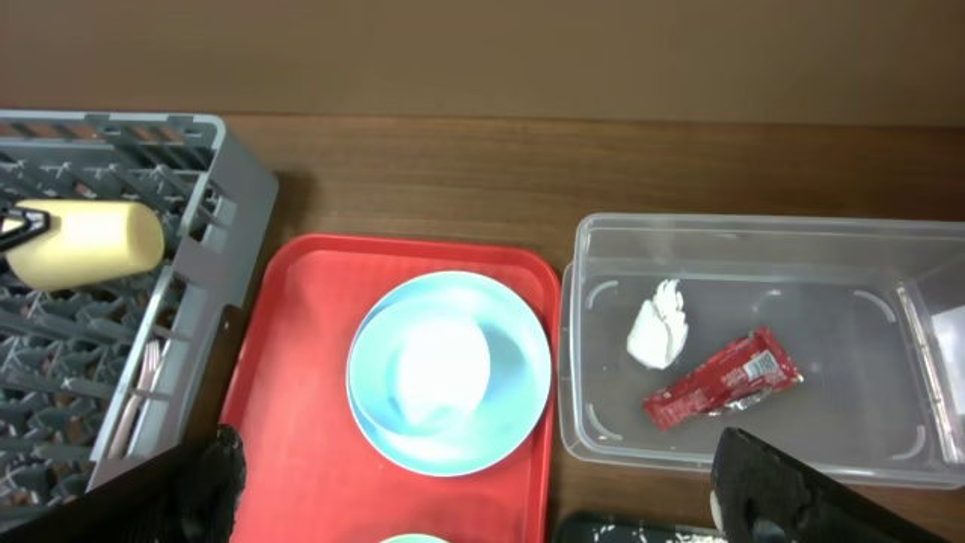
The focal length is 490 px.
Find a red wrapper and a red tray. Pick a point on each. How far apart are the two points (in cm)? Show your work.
Red wrapper: pixel (751, 368), depth ≈ 41.6 cm
Red tray: pixel (329, 492), depth ≈ 42.5 cm
Difference across the image ≈ 38.0 cm
Depth difference = 42.5 − 41.6 = 0.9 cm
Straight-line distance = √(difference across the image² + depth difference²) = √(38.0² + 0.9²) = 38.0 cm
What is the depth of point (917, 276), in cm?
42.7
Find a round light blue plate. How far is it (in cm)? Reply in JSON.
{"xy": [463, 450], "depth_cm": 42.4}
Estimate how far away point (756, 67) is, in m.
0.470
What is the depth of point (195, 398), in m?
0.447
